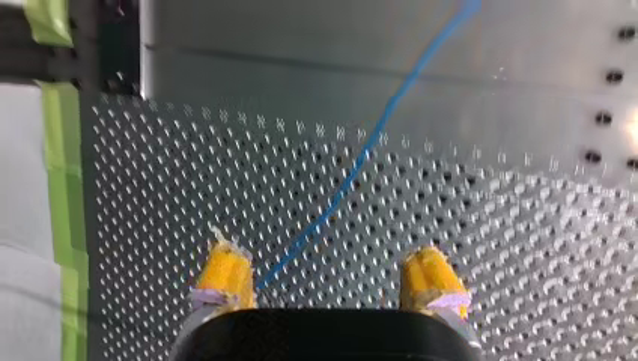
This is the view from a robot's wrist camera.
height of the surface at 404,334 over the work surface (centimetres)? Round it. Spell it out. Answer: thirty-two centimetres
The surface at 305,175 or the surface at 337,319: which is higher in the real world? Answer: the surface at 337,319
